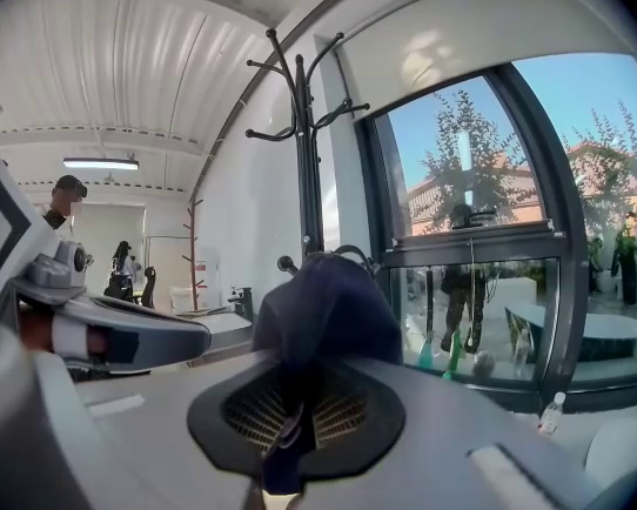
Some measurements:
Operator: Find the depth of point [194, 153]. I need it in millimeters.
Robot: roughly 1885 millimeters
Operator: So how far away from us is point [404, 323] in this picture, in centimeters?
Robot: roughly 83 centimeters
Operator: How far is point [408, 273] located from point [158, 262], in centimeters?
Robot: roughly 363 centimeters
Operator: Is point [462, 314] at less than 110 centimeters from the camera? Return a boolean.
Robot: true
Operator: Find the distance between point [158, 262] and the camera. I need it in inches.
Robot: roughly 95 inches
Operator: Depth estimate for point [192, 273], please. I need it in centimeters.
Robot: roughly 122 centimeters
